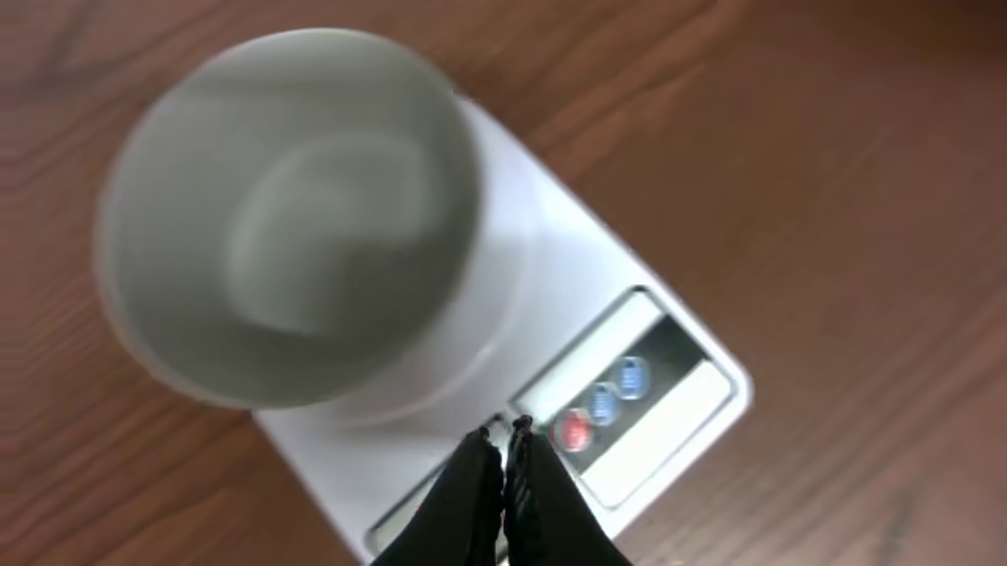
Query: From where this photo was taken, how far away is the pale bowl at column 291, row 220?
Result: Approximately 7.8 inches.
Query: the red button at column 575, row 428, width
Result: roughly 0.6 inches
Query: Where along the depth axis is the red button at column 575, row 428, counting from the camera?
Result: About 7.5 inches from the camera.
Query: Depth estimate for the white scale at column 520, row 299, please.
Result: The white scale at column 520, row 299 sits about 7.8 inches away.
